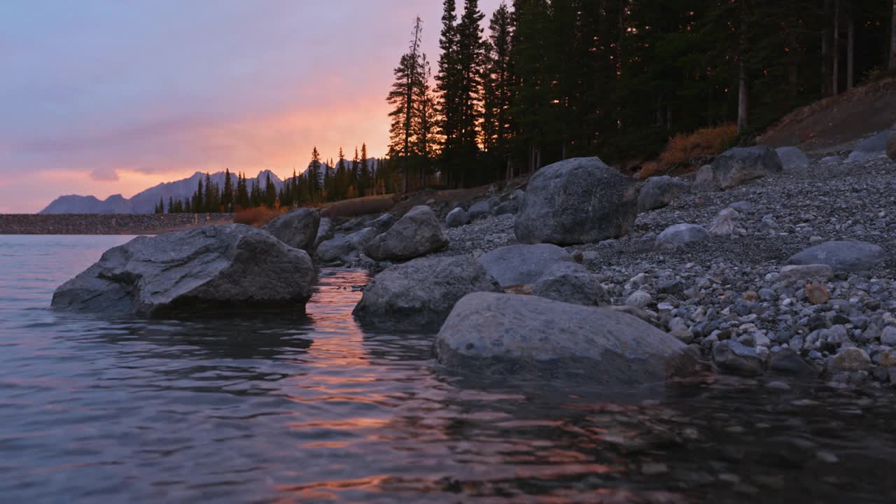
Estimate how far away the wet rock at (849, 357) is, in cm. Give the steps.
Edges: (827, 361), (870, 360)
True span ≈ 36.7 cm
Apparent span = √((870 - 827)² + (361 - 360)²) = 43 px
Focal length ≈ 600 px
Depth = focal length × true span / apparent span = 600 × 36.7 / 43 = 512.1 cm
